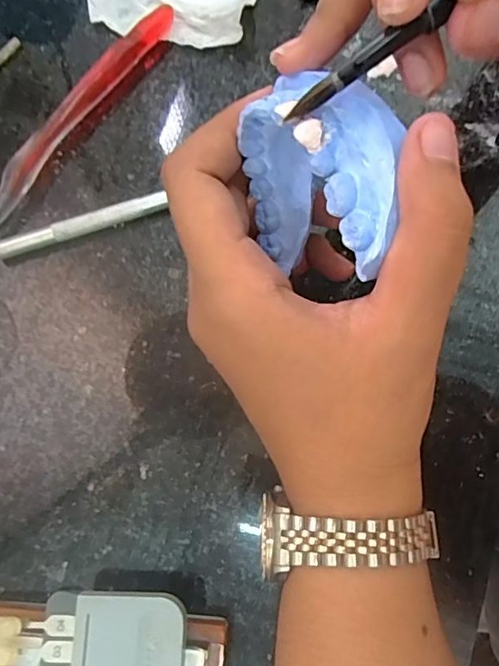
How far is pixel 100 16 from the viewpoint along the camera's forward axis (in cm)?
27.8

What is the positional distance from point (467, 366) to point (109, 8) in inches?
9.80

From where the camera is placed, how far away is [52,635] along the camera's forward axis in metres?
0.176

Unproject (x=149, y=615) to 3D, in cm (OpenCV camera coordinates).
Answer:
(-3.5, 10.0, 17.3)

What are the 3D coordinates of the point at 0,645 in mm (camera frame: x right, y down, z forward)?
(-85, 108, 173)

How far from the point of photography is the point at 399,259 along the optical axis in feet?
0.414

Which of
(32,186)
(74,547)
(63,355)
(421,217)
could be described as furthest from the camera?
(32,186)

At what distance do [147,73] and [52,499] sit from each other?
206 millimetres

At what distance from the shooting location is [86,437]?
0.221 metres

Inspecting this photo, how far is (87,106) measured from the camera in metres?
0.266

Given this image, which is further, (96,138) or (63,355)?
(96,138)

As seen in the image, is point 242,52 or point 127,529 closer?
point 127,529

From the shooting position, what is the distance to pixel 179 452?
0.712 feet

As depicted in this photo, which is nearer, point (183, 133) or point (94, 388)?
point (94, 388)

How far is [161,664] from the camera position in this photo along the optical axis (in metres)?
0.170

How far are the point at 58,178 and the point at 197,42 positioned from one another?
97 millimetres

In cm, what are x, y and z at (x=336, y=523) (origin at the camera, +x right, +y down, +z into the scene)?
(2.6, 5.8, 14.7)

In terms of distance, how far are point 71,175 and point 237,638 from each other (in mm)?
219

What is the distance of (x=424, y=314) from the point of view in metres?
0.128

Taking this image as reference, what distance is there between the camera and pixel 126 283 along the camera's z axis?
24.0 centimetres

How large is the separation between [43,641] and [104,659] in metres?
0.024

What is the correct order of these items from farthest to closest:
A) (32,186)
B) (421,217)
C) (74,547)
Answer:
(32,186), (74,547), (421,217)

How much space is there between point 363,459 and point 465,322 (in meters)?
0.108
